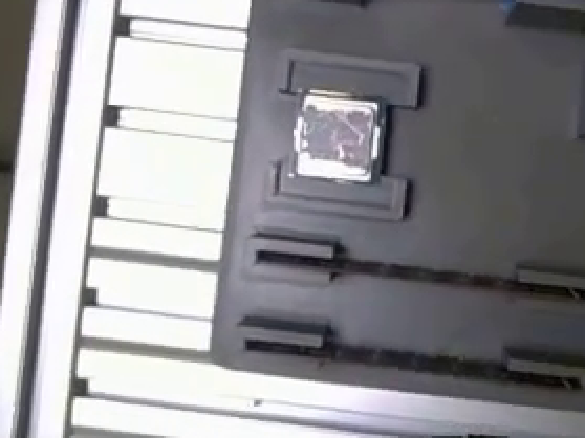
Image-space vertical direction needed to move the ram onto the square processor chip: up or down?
up
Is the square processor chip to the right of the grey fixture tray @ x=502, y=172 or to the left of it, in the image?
left
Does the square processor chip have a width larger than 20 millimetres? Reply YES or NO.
YES
